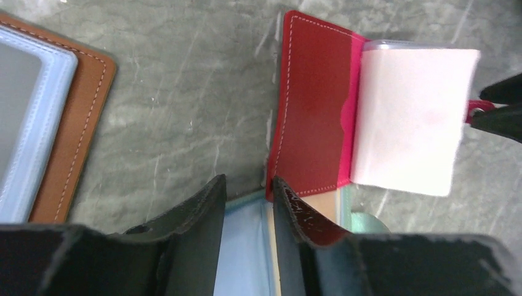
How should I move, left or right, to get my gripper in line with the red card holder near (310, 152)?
Right.

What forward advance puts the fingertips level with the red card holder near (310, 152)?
2.6 cm.

